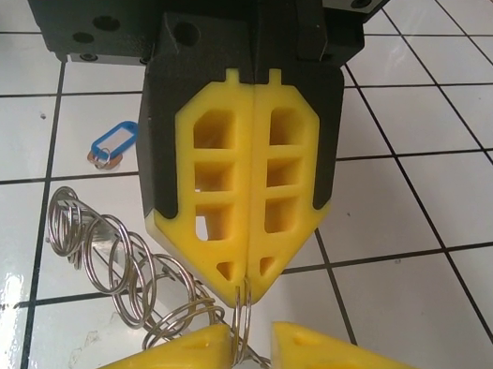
1. What is the distance that the fingertips are from the blue-tagged key @ 114,142?
0.260 meters.
